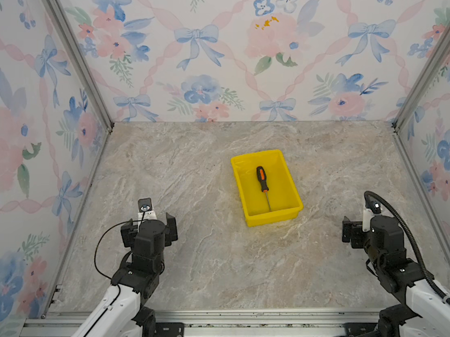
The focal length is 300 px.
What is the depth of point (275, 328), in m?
0.78
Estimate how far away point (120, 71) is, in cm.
107.9
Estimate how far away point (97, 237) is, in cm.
92.8
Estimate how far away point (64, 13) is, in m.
0.91
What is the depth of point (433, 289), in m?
0.57
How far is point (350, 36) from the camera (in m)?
0.98
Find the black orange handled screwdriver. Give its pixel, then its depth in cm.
(261, 173), 103.8 cm
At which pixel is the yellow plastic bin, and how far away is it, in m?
(285, 202), 0.999 m
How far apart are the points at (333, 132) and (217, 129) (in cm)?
45.8
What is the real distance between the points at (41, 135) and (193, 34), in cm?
54.2
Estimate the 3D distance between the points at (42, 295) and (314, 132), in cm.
104.4
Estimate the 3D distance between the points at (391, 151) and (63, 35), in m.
1.19
